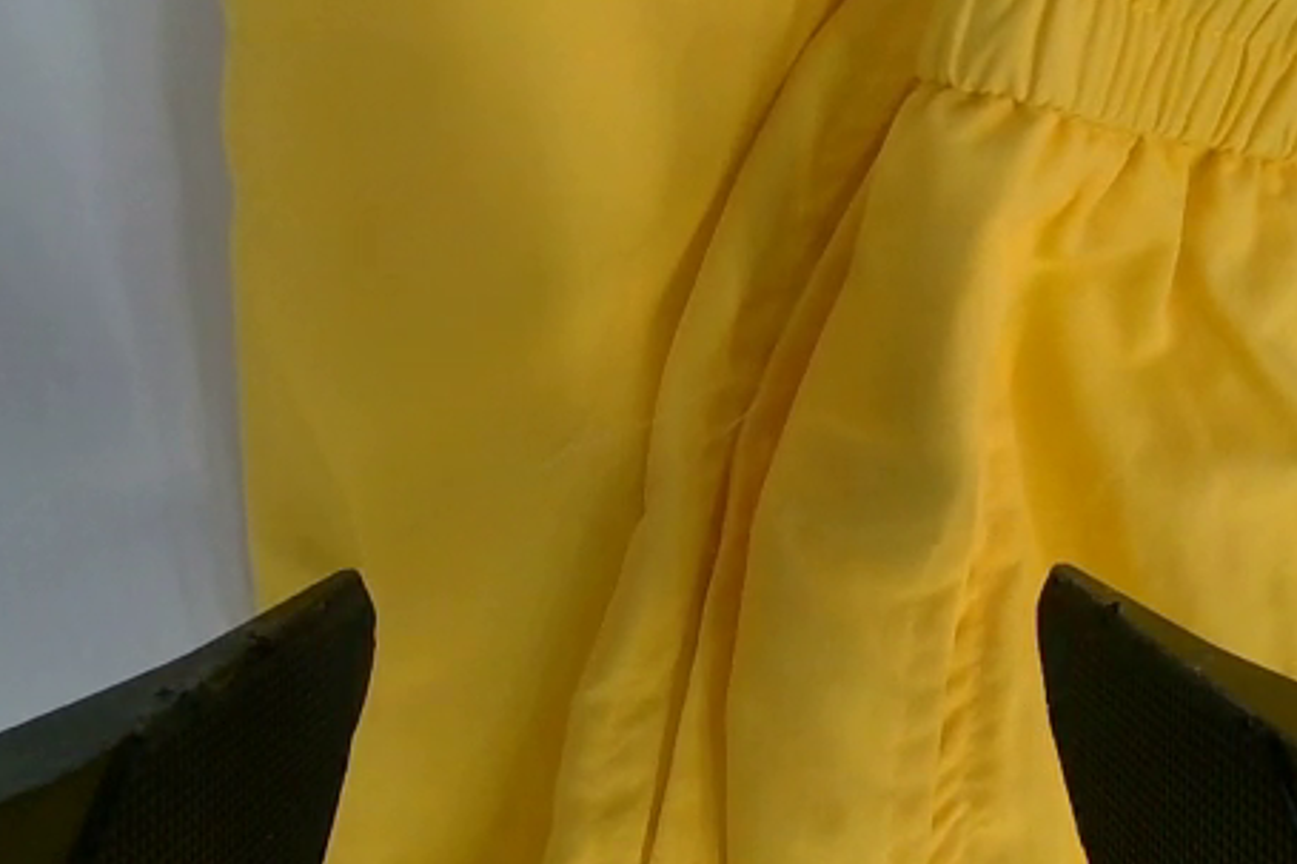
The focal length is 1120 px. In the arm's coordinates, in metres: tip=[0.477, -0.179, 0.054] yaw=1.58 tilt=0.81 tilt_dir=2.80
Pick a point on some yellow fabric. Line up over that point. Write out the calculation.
Yellow fabric: pixel (828, 203)
Going straight down, the gripper lands at: (636, 548)
Error right in the picture ≈ 0.033 m
Error up in the picture ≈ 0.055 m
Picture right, in the arm's axes = (cos(yaw), sin(yaw)) = (cos(1.58), sin(1.58)) = (-0.009, 1.000)
Picture up, in the arm's axes = (-sin(yaw), cos(yaw)) = (-1.000, -0.009)
Move = error right * picture right + error up * picture up = 0.033 * (-0.009, 1.000) + 0.055 * (-1.000, -0.009) = (-0.055, 0.033) m
Target = tip + move = (0.477, -0.179) + (-0.055, 0.033) = (0.422, -0.146) m
Length of the move = sqrt((-0.055)^2 + 0.033^2) = 0.064 m
Lined up already (within 0.02 m)? 0.064 >= 0.02, so no
